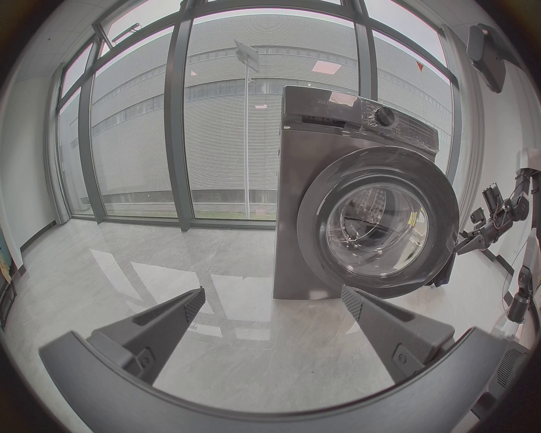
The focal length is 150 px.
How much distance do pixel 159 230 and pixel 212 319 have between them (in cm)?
106.6

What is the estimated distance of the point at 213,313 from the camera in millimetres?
575

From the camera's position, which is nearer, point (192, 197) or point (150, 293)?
point (150, 293)

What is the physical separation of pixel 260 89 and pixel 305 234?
107.6 centimetres

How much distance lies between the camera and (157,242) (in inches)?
40.47

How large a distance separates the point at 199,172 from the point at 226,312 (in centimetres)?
106.7

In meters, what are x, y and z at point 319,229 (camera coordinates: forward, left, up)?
(0.448, -0.155, -0.040)

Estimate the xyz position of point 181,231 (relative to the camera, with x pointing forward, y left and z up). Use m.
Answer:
(1.199, 0.804, -0.135)

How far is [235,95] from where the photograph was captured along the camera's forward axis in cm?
88.1

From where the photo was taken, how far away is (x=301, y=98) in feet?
1.006

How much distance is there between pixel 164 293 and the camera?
0.628 meters

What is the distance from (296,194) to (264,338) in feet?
1.881

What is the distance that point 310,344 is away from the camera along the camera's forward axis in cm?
46.0

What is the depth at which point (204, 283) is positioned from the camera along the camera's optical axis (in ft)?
2.402

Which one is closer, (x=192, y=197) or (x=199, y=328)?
(x=199, y=328)

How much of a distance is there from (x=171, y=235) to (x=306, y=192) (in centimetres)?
123.5

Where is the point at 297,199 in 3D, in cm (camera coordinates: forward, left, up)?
(43.2, -8.3, 5.2)

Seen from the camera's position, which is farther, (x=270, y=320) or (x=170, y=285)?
(x=170, y=285)

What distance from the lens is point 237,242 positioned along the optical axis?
3.602 ft

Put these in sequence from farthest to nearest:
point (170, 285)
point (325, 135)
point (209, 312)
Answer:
1. point (170, 285)
2. point (209, 312)
3. point (325, 135)

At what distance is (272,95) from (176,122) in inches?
29.37

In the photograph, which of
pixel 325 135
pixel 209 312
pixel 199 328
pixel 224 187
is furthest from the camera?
pixel 224 187

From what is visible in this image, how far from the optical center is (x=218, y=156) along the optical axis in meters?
1.083
